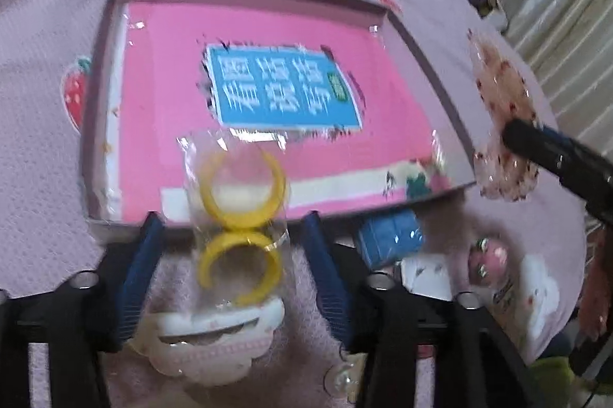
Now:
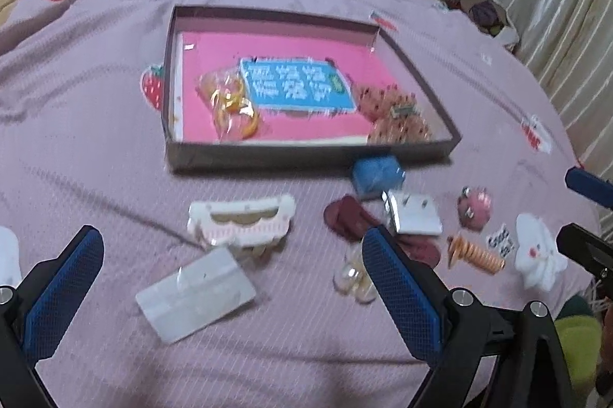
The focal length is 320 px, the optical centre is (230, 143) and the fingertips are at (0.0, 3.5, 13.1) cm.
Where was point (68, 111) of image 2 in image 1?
out of view
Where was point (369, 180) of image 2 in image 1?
[383, 251]
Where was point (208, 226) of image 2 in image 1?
[158, 352]
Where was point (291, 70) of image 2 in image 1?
[277, 65]
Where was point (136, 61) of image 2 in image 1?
[60, 53]
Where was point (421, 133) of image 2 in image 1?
[442, 171]
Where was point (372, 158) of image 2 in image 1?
[386, 216]
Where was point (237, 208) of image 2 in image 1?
[199, 327]
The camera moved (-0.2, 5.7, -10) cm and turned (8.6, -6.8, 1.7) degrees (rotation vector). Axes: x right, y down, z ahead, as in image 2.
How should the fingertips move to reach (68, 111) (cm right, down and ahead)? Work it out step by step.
Match in image 1: out of view, so can't triangulate
Depth by eye ≈ 28.2 cm
Right of the camera ≈ -15.8 cm
Down from the camera ≈ -3.1 cm
From the fingertips = (right, down, depth) - fingertips = (-15.8, -3.1, 28.2) - (0.0, 3.5, 13.1) = (-15.8, -6.6, 15.1) cm
Would closing now pinch that exact spot? no
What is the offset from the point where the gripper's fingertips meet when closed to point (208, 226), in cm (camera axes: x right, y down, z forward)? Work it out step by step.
Match in image 1: (158, 352)
Lens distortion: too large to triangulate
Depth by eye ≈ 20.5 cm
Right of the camera = (x - centre x) · depth / focal length = (208 - 230) · 20.5 / 320 = -1.4 cm
Down from the camera = (y - centre y) · depth / focal length = (226 - 143) · 20.5 / 320 = 5.3 cm
From the fingertips = (right, down, depth) - fingertips = (-1.4, 5.3, 20.5) - (0.0, 3.5, 13.1) = (-1.4, 1.8, 7.4) cm
Would closing now pinch that exact spot? no
